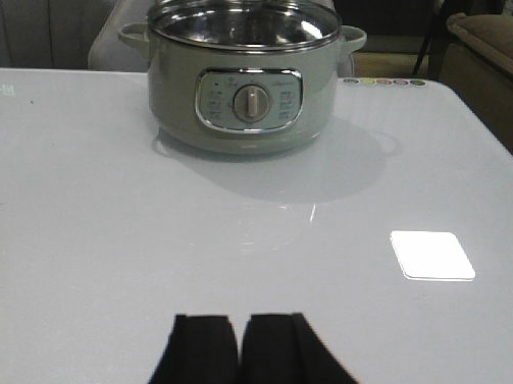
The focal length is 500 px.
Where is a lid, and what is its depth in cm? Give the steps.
Pixel: (281, 21)
Endpoints: (148, 21), (340, 21)
Span in the image = 340 - 148 = 192 px
Physical span ~ 22.9 cm
Depth = focal length * physical span / span in the image = 500 * 22.9 / 192 = 59.6 cm
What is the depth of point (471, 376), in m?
0.371
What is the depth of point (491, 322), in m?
0.415
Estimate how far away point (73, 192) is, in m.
0.549
